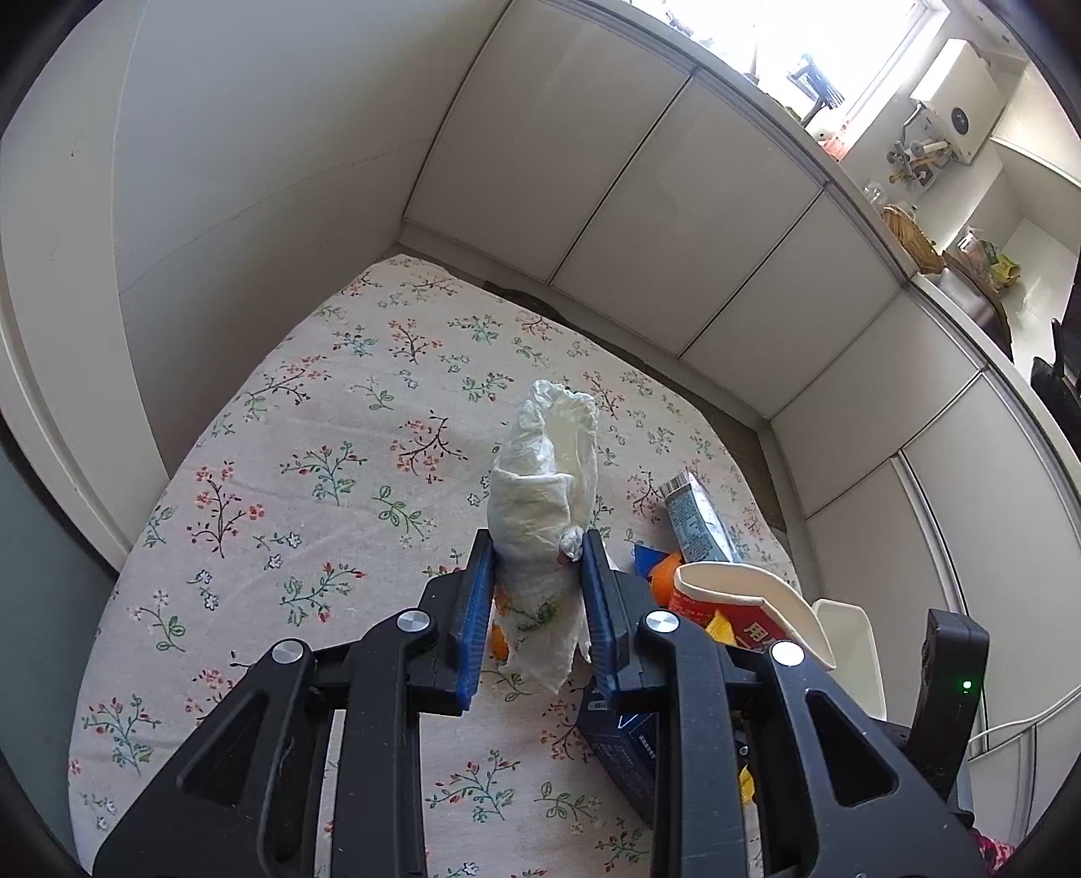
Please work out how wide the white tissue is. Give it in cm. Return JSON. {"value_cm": 2.5}
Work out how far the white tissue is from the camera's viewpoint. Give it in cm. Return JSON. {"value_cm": 10.6}
